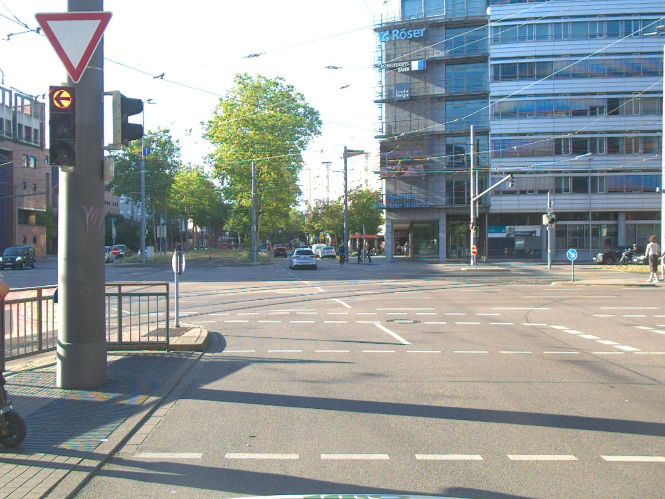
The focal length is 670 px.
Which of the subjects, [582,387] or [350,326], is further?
[350,326]

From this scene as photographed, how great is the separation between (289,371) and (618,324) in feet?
27.6

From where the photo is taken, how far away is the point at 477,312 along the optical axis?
52.8 ft

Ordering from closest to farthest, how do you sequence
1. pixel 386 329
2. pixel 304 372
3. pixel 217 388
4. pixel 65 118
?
pixel 65 118 < pixel 217 388 < pixel 304 372 < pixel 386 329

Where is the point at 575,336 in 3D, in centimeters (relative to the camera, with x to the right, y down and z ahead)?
(435, 149, 1212)

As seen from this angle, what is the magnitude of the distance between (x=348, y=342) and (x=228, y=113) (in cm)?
5737

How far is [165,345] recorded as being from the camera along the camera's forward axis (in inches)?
393

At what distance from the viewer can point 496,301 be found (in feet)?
62.0

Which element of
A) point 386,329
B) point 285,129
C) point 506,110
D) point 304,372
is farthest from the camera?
point 285,129

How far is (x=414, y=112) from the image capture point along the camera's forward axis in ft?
210

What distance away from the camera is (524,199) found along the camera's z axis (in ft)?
198

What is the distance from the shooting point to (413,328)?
13.0 meters

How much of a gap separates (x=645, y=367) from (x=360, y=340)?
4333 millimetres

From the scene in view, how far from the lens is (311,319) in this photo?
14432 millimetres

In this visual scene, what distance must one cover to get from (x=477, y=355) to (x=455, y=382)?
2070 millimetres

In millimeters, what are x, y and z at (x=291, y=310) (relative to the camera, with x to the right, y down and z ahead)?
(-1004, 1436, 16610)

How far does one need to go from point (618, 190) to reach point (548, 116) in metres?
8.73

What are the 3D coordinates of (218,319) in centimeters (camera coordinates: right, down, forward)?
(-247, 146, 1455)

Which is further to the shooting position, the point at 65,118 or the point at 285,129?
the point at 285,129

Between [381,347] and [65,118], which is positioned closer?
[65,118]

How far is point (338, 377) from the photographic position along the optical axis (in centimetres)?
806

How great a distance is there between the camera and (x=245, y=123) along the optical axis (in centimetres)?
6551

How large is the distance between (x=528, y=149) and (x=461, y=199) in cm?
722
